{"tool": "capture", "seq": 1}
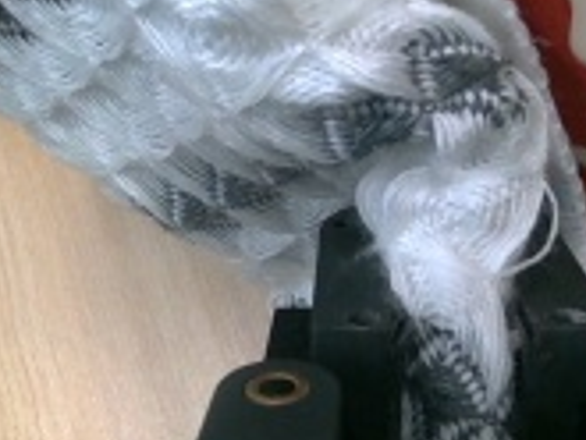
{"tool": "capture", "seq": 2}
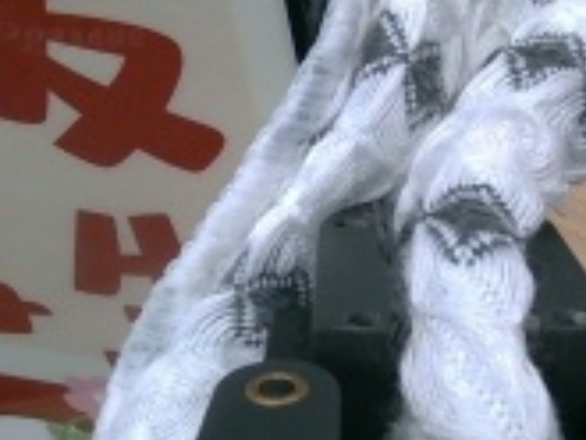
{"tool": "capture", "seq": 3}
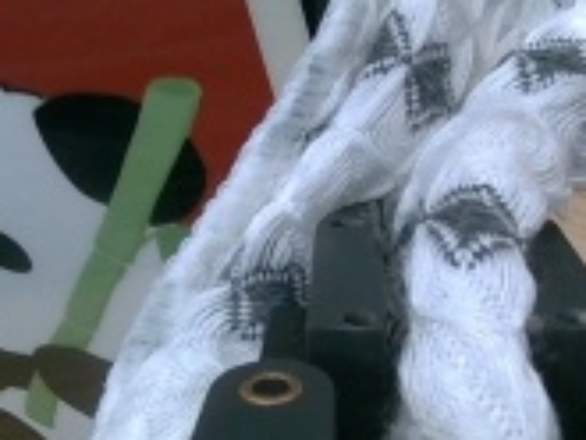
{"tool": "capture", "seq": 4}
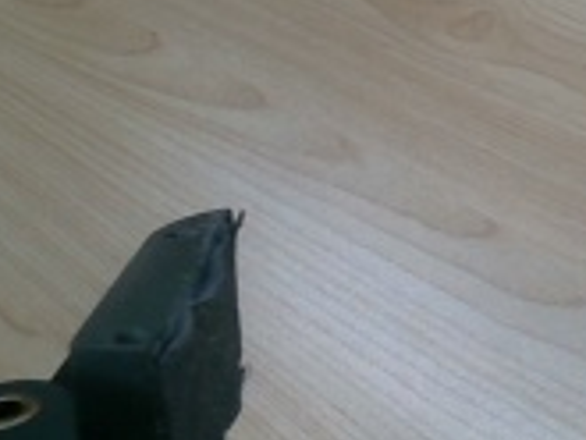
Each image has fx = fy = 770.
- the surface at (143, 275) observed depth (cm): 9
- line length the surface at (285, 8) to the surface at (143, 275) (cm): 19
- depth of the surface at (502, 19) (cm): 23
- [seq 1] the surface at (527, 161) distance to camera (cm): 8
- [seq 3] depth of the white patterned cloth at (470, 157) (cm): 9
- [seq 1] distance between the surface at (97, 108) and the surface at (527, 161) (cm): 5
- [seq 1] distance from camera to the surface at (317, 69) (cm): 8
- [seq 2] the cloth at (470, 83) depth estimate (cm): 10
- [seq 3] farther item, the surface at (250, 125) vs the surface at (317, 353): surface at (250, 125)
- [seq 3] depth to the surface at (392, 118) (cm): 10
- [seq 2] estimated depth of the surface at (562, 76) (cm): 9
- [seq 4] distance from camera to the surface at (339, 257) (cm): 20
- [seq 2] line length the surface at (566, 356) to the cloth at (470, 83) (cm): 4
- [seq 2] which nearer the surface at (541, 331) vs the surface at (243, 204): surface at (541, 331)
